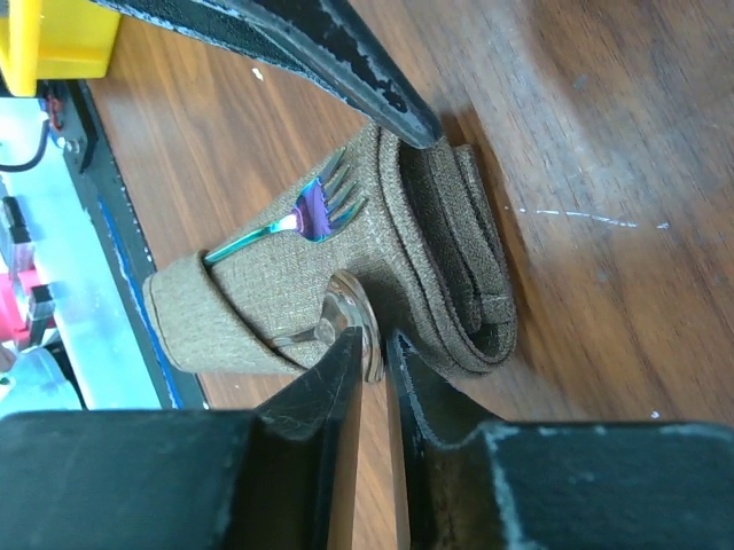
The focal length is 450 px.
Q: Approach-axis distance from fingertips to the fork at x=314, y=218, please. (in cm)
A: roughly 4.4 cm
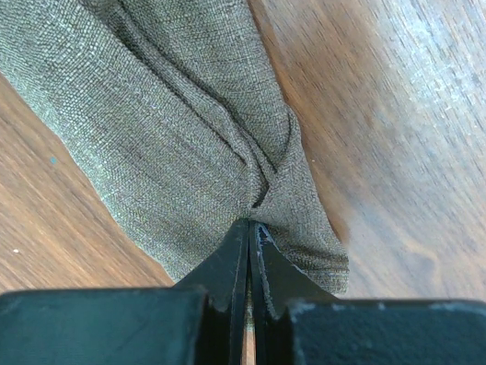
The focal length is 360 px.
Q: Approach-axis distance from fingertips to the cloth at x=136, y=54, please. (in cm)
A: roughly 2.9 cm
